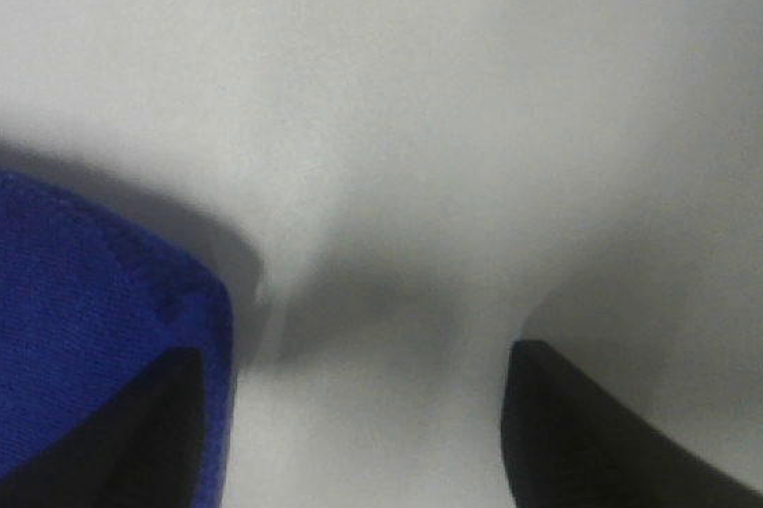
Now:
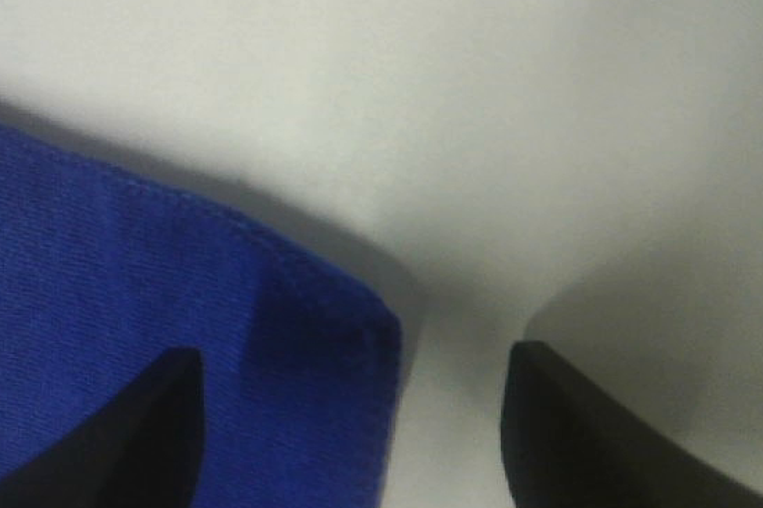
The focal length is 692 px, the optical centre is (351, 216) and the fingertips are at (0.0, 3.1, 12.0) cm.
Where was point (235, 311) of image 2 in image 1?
[75, 290]
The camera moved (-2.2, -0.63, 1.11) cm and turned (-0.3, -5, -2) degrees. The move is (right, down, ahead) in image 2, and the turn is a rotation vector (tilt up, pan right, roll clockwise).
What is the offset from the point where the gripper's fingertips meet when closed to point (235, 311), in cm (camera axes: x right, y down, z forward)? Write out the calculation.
In image 1: (75, 290)
Lens distortion: small
Corrected for the turn = (75, 290) rotated by (0.3, 5, 2) degrees = (141, 276)
Shift in x = 141 - 235 = -94 px
Pixels from centre = 141 - 351 = -210 px
Depth = (focal length × move right - pixels from centre × move ahead) / shift = (692 × (-2.2) - (-210) × 1.11) / (-94) = (-1522.4 - (-233.1)) / (-94) = -1289.3 / (-94) = 13.7 cm
Right of the camera = (x - centre x) × depth / focal length = (235 - 351) × 13.7 / 692 = -2.3 cm
Down from the camera = (y - centre y) × depth / focal length = (311 - 216) × 13.7 / 692 = 1.9 cm
Offset = (right, down, depth) - fingertips = (-2.3, 1.9, 13.7) - (0.0, 3.1, 12.0) = (-2.3, -1.2, 1.7) cm
Would the fingertips close on that exact spot? no
